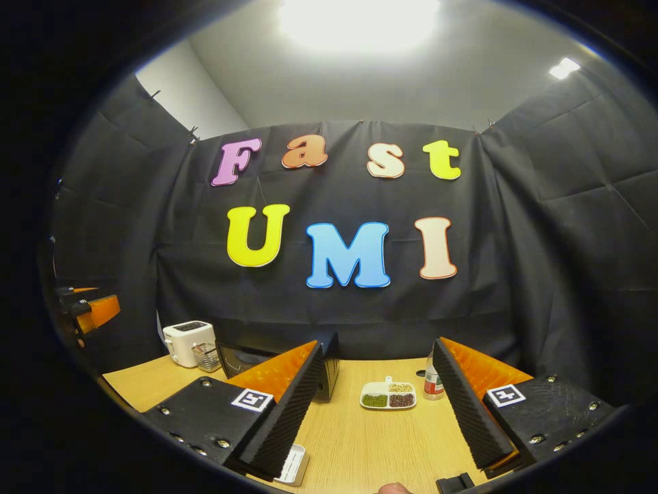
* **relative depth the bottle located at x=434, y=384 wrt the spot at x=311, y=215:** -538 mm
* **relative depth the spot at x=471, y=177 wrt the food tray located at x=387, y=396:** 417 mm
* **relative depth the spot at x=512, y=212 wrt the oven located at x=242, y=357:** 192 mm
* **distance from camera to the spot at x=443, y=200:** 860 mm
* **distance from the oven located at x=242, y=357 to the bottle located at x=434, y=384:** 508 mm
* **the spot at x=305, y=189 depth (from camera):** 974 mm
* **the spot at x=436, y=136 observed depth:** 977 mm
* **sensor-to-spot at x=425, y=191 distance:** 886 mm
